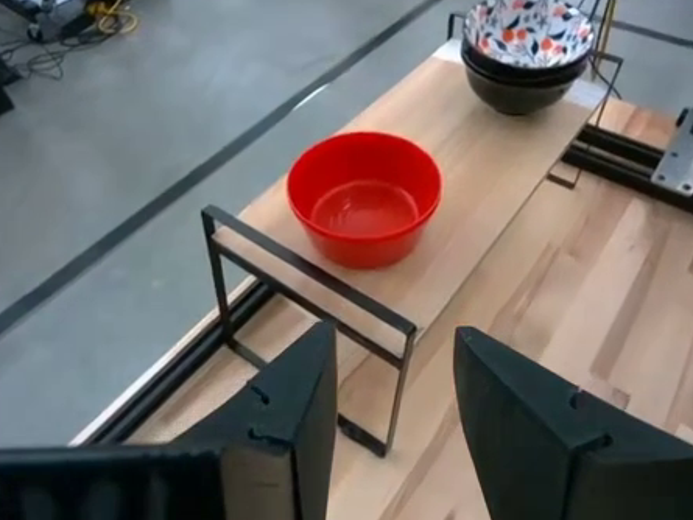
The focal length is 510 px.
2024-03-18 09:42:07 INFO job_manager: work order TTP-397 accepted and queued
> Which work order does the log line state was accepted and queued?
The work order accepted and queued was TTP-397.
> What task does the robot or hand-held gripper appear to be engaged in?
It appears to be picking up, placing or stacking bowls on a raised wooden shelf.
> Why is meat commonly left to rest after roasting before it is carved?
Resting helps the meat retain its juices when it is carved.
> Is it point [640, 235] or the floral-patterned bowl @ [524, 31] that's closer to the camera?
The floral-patterned bowl @ [524, 31]
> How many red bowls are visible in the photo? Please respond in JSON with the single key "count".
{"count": 1}
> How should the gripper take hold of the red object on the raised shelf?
Gently, by its rim.
